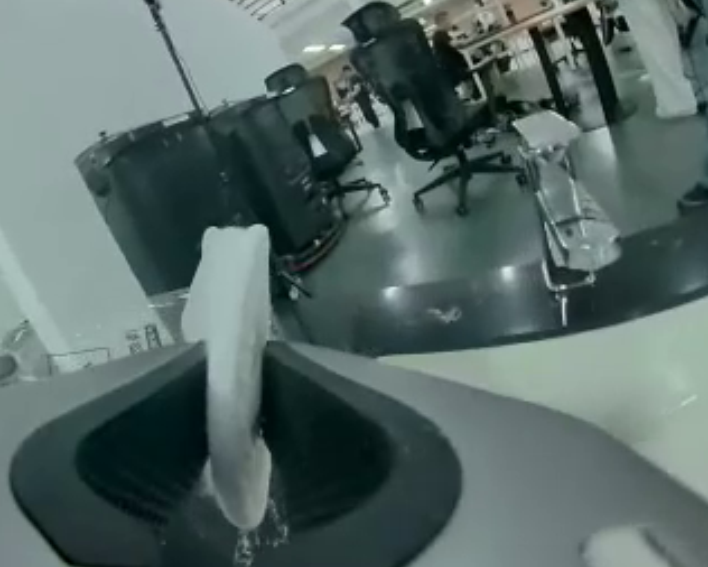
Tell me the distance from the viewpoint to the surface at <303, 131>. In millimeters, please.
2094 millimeters
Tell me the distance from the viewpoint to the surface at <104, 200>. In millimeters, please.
920 millimeters
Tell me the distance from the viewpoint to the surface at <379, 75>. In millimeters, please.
1497 millimeters
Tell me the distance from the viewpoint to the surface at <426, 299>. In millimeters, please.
445 millimeters
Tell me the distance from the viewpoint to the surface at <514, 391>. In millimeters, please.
309 millimeters
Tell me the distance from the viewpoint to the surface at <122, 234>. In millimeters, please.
987 millimeters
